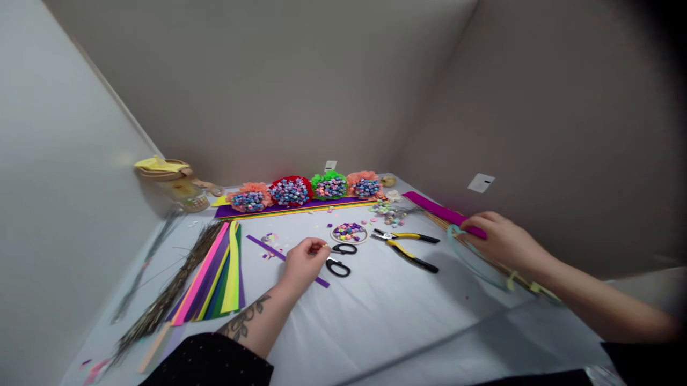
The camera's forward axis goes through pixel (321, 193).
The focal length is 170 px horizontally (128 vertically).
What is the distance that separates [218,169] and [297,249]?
43.10 inches

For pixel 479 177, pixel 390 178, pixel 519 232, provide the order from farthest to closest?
pixel 390 178 → pixel 479 177 → pixel 519 232

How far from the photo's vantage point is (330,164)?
0.62 metres

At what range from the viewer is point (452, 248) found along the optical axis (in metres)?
0.40

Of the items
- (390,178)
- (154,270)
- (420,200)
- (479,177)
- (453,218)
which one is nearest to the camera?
(154,270)

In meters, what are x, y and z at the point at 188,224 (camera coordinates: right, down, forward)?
(-0.343, 0.106, 0.434)

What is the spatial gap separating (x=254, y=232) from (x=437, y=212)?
52.8cm

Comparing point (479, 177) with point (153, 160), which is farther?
point (479, 177)

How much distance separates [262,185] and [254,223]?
0.14m

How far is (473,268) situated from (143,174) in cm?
75.7

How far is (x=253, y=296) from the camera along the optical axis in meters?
0.30

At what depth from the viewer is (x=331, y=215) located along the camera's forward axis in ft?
1.58

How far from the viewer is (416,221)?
1.574 feet

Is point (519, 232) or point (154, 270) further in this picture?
point (154, 270)

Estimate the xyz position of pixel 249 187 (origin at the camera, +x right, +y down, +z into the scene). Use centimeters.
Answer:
(-19.3, -2.1, 45.0)

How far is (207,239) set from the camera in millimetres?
382

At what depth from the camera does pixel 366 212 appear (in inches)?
19.82

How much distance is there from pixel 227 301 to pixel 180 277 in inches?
4.32

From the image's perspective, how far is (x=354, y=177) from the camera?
1.750 feet

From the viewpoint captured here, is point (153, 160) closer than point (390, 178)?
Yes

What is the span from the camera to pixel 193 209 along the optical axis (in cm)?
46.6

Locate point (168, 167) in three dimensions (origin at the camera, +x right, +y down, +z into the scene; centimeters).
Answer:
(-33.8, -7.5, 37.3)

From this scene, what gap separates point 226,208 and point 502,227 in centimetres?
59.8
